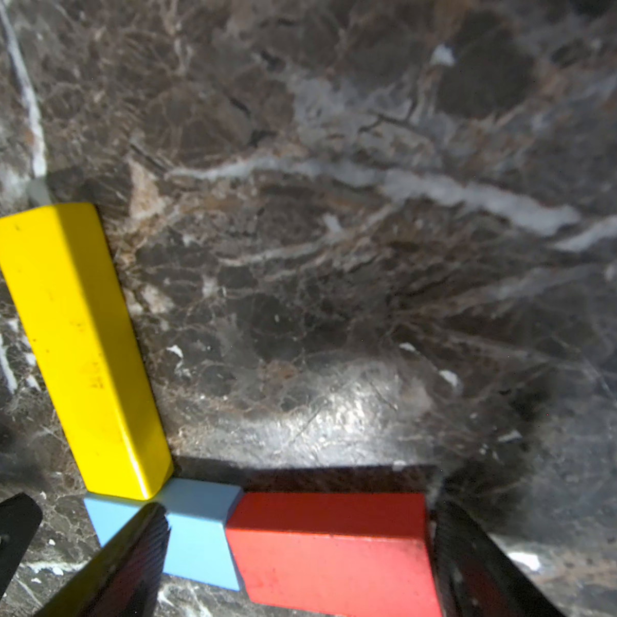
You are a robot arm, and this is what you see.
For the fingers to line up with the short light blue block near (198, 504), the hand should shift 3.4 centimetres left.
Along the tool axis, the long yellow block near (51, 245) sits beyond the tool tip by 2.9 centimetres.
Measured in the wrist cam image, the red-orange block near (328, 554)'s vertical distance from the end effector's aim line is 1.1 centimetres down.
